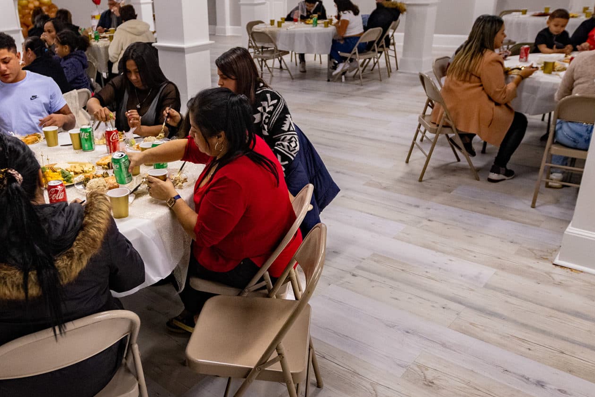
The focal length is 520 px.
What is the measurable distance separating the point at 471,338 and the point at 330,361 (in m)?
0.68

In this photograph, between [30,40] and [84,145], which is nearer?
[84,145]

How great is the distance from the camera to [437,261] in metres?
3.17

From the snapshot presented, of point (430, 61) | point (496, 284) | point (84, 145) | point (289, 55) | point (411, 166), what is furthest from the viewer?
point (289, 55)

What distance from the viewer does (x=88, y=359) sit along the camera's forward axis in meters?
1.40

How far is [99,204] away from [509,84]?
361 cm

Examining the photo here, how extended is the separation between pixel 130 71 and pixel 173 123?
551mm

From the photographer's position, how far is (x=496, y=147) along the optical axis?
507cm

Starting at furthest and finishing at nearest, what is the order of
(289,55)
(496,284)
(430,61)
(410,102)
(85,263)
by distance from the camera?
(289,55), (430,61), (410,102), (496,284), (85,263)

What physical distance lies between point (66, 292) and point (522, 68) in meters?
4.08

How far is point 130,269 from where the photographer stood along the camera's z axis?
1470mm

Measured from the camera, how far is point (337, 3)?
7848 millimetres

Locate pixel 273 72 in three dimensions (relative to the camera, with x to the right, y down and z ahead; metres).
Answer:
(-0.46, -2.15, 8.99)

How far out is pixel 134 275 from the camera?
1.48 metres

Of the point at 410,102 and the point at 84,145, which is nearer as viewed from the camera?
the point at 84,145

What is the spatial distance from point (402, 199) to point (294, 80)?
15.5 feet

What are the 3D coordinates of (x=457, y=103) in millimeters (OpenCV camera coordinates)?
(1186, -720, 4228)

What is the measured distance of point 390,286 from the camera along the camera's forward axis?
2899mm

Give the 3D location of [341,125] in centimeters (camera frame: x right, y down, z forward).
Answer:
(43, -79, 578)

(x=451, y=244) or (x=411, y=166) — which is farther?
(x=411, y=166)

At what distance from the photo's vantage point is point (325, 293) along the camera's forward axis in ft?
9.21

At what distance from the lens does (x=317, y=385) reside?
2186 mm

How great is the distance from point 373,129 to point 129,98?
119 inches
